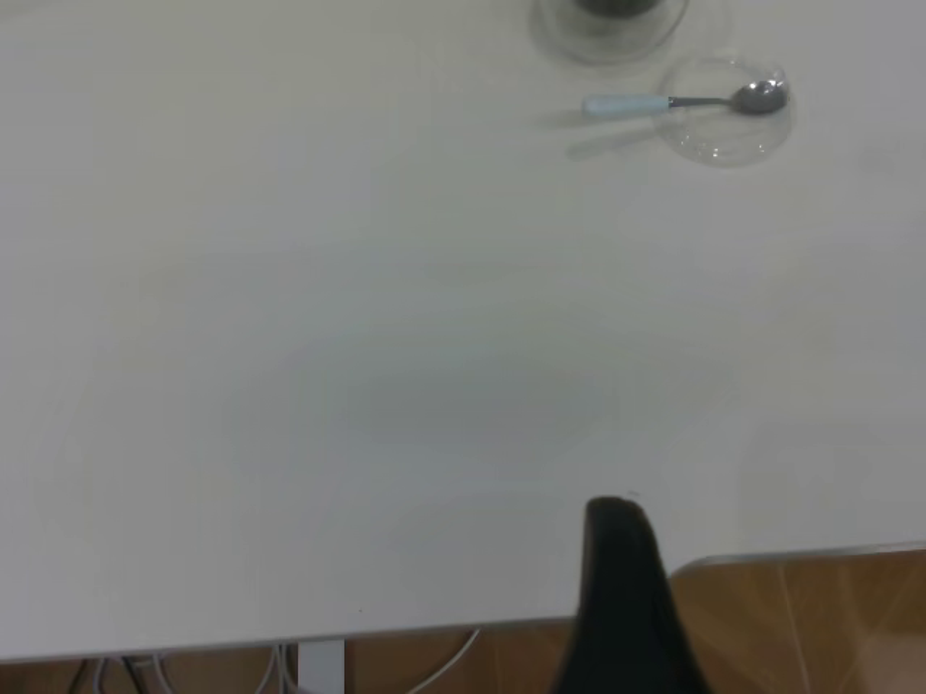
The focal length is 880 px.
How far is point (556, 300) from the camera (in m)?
0.527
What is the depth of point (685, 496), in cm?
47.7
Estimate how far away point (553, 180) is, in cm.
56.4
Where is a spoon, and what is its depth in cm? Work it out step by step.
Location: (763, 97)
Edges: (585, 113), (787, 95)
Span in the image = √((787 - 585)² + (113 - 95)²) = 203 px
Real span ≈ 13.3 cm
Depth = focal length × real span / span in the image = 880 × 13.3 / 203 = 57.7 cm
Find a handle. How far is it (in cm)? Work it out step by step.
Location: (634, 104)
Edges: (582, 106), (669, 106)
Span in the image = 669 - 582 = 87 px
Real span ≈ 5.7 cm
Depth = focal length × real span / span in the image = 880 × 5.7 / 87 = 57.7 cm
